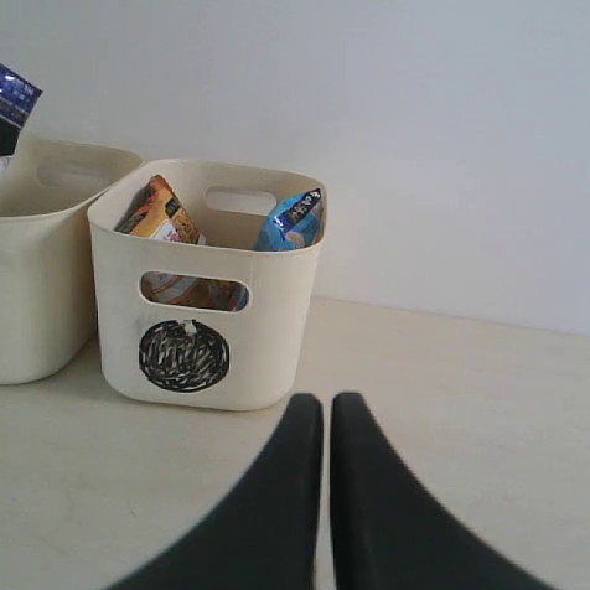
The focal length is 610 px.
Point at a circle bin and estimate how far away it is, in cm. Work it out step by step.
Position in the image: (247, 347)
Opposite edges: (95, 272), (309, 296)
Span in pixels = √((309 − 95)² + (296 − 272)²) = 215 px
Physical span ≈ 15.6 cm
Depth = focal length × physical span / span in pixels = 610 × 15.6 / 215 = 44.3 cm
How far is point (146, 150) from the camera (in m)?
0.66
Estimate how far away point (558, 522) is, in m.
0.42
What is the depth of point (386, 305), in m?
0.71
